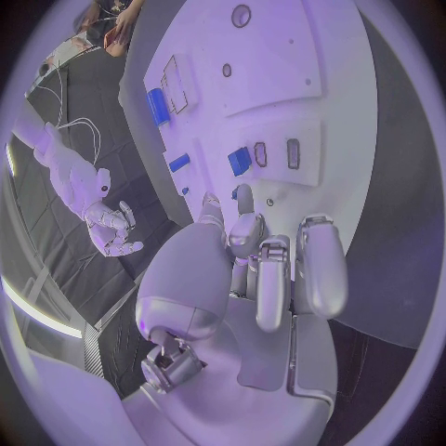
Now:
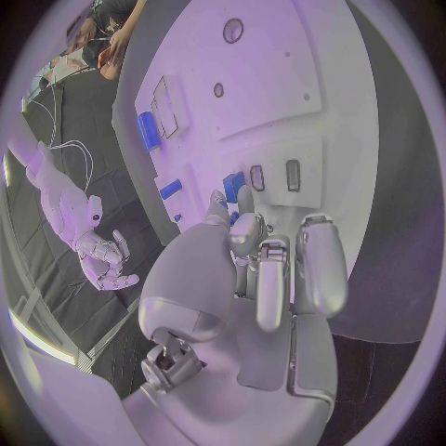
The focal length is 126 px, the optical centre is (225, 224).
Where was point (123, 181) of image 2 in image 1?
[130, 157]
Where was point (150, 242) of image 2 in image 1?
[158, 217]
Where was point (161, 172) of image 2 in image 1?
[169, 146]
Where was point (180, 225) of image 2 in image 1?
[187, 198]
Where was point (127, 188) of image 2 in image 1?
[135, 163]
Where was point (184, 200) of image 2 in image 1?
[192, 173]
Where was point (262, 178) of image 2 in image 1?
[265, 155]
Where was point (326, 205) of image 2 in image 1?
[323, 184]
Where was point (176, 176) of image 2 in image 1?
[184, 150]
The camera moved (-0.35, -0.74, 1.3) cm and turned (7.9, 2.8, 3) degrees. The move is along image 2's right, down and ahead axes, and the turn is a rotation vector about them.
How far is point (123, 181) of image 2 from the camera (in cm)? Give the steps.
Same point in image 1: (130, 157)
Lens distortion: too large to triangulate
Depth by eye: about 80.5 cm
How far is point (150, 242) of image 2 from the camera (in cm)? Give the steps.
Same point in image 1: (158, 217)
Lens distortion: too large to triangulate
Depth by eye: about 116.7 cm
